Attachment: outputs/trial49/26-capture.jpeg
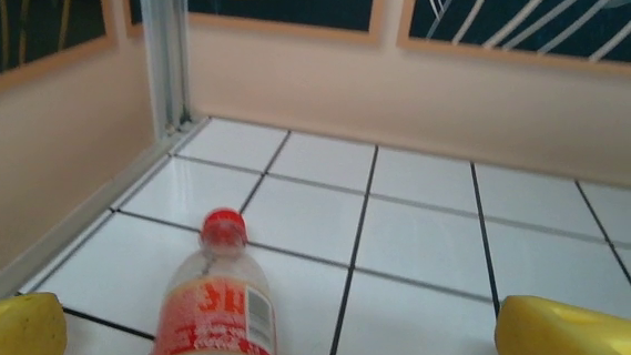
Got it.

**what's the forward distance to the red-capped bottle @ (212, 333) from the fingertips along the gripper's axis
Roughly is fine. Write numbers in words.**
Seventy-one millimetres

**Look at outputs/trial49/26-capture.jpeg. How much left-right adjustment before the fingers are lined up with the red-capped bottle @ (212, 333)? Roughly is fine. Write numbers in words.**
Left by twenty-nine millimetres

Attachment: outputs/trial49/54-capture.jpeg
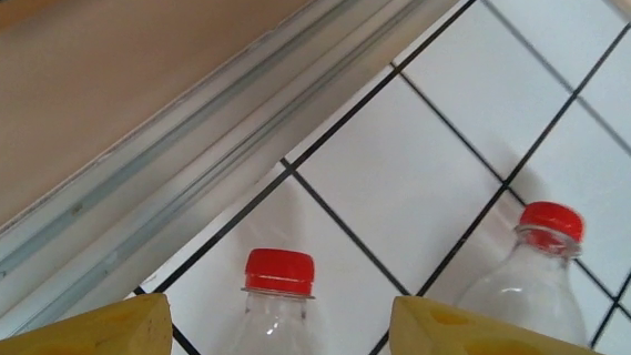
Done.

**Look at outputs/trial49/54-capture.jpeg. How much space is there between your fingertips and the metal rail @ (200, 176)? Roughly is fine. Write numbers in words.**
One hundred forty-seven millimetres

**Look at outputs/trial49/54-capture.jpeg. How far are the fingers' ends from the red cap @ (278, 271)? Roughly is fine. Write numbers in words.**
Ninety millimetres

